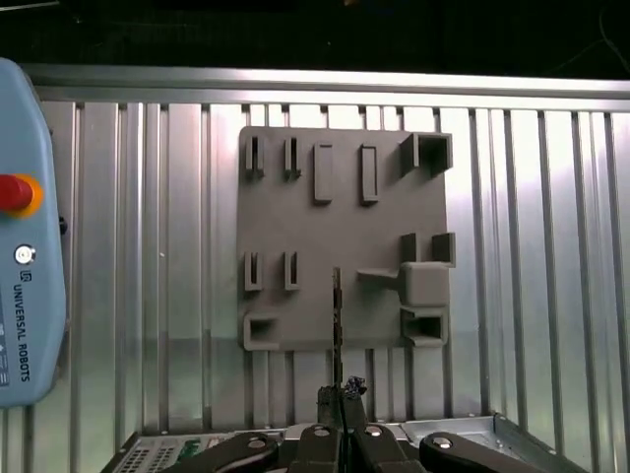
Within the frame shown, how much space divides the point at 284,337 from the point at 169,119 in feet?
0.787

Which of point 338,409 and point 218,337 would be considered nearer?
point 338,409

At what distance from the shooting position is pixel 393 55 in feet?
4.147

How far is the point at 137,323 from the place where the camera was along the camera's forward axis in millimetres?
367

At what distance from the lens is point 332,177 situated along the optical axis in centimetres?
37.9

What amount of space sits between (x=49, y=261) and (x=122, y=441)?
7.00 inches

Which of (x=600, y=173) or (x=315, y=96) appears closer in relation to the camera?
(x=315, y=96)

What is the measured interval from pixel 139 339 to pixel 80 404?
0.078 m

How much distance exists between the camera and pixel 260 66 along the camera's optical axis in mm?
1213

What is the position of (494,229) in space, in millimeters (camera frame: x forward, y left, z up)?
(407, -190, 13)

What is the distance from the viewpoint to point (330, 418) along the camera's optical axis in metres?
0.143

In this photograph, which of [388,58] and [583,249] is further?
[388,58]

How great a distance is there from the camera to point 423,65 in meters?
1.274

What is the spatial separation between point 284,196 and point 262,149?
50 mm

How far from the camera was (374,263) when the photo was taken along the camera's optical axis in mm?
385

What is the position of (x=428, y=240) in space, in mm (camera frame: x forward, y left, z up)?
(391, -115, 1)

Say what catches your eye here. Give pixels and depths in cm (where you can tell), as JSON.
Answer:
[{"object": "ram", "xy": [337, 315]}, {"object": "tray", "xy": [324, 236], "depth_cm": 38.2}, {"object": "table", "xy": [148, 197], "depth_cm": 37.4}, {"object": "pale blue pendant", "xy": [25, 247], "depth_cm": 31.9}]

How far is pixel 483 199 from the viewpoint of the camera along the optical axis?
40.8 centimetres
